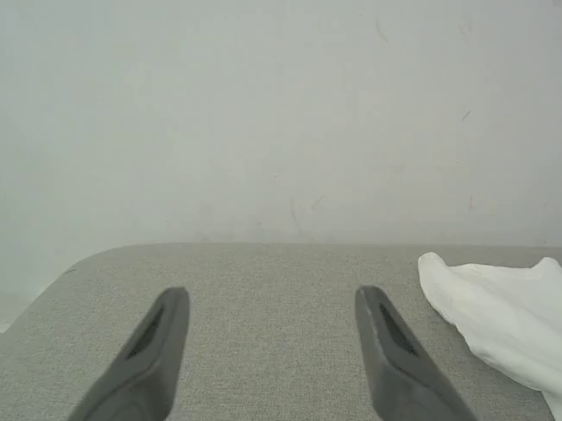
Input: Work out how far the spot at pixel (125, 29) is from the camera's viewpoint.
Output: About 56.0 centimeters
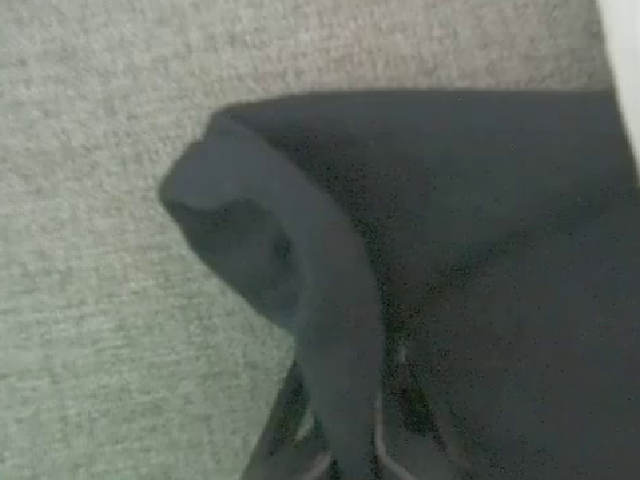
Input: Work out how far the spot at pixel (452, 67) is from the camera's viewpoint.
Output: About 9.9 centimeters
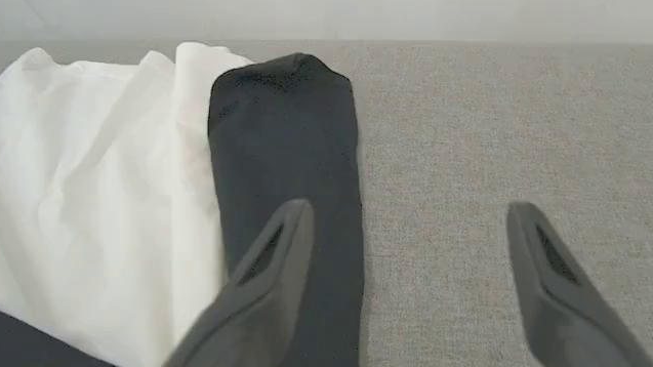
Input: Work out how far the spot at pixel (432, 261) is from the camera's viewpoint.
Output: About 27.2 centimeters
